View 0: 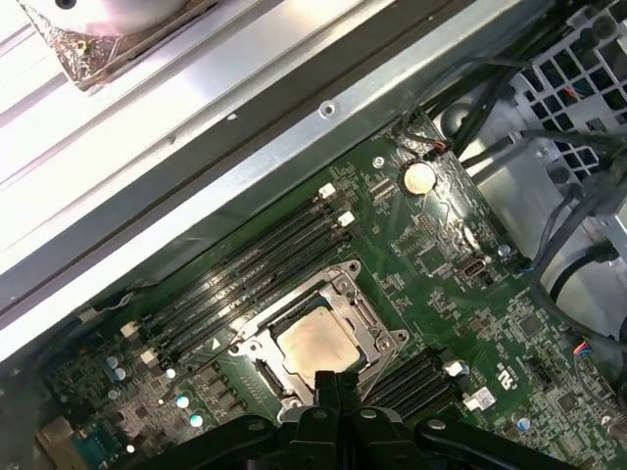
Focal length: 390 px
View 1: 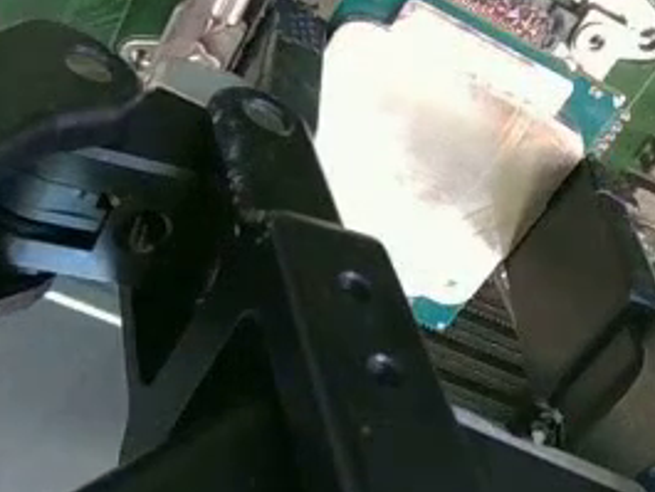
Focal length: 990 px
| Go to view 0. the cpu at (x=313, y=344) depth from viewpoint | 24.5 centimetres. |
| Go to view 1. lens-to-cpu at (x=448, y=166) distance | 14.6 centimetres. |
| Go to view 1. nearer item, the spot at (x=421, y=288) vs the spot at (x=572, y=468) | The spot at (x=572, y=468). |
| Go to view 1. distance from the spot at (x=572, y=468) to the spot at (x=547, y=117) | 6.4 centimetres. |
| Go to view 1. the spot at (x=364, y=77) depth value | 13.7 centimetres. |
